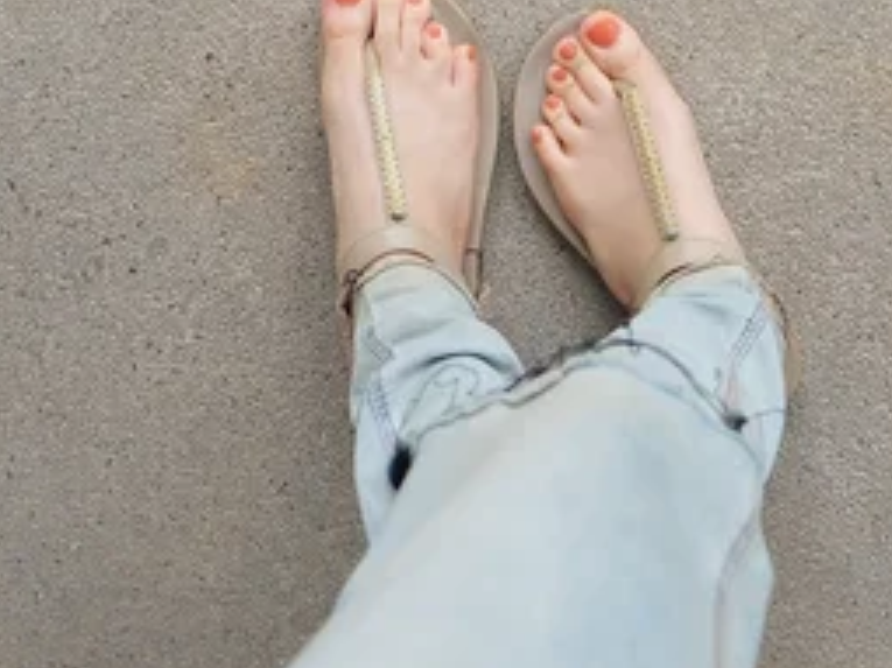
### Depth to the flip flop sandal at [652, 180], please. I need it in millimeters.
About 1116 mm.

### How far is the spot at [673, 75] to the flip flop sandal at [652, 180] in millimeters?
About 59 mm.

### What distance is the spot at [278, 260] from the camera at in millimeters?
About 1133 mm.

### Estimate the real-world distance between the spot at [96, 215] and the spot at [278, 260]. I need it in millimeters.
About 98 mm.

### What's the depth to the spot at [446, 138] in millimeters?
About 1138 mm.

